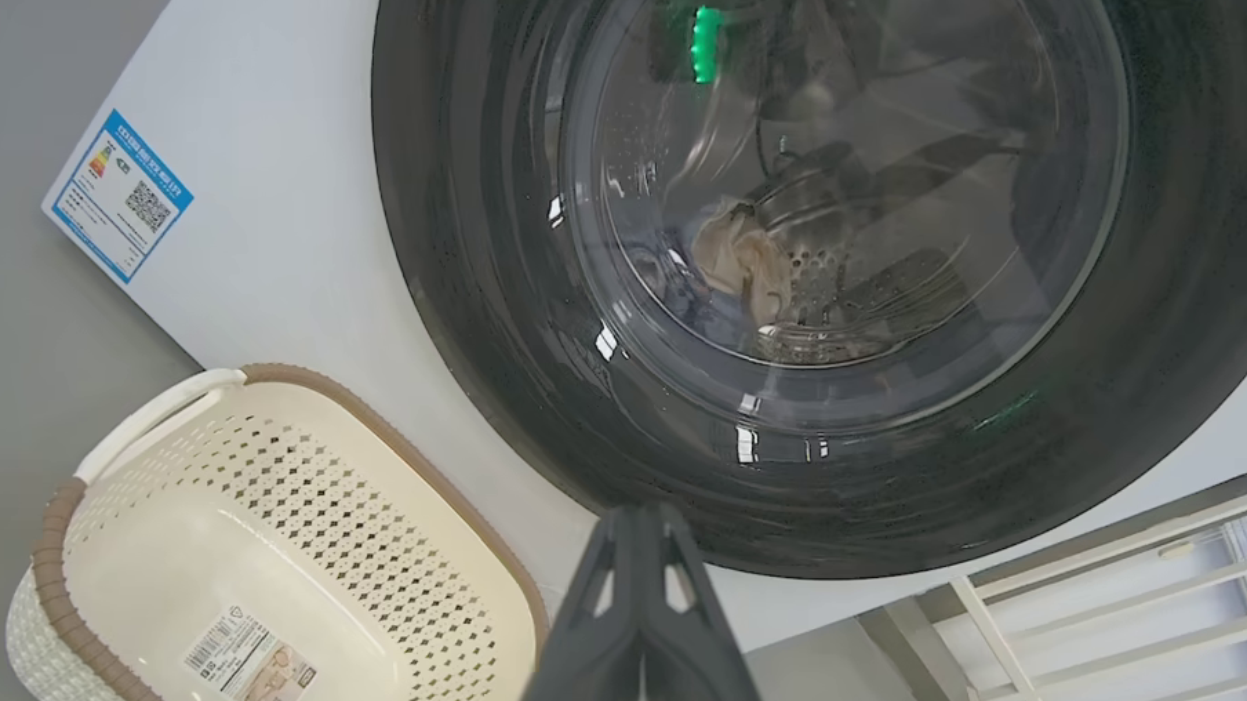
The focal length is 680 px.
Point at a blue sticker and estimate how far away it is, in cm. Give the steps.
Pixel: (124, 199)
Edge pixels: (80, 165), (166, 232)
Apparent size = √((166 - 80)² + (232 - 165)²) = 109 px
Actual size ≈ 7.0 cm
Depth = focal length × actual size / apparent size = 680 × 7.0 / 109 = 43.7 cm
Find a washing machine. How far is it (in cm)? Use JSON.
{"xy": [884, 236], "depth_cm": 40.3}
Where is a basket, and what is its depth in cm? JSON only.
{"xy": [277, 620], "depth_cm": 47.6}
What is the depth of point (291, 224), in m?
0.415
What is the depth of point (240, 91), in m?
0.379
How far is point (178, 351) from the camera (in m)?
0.507
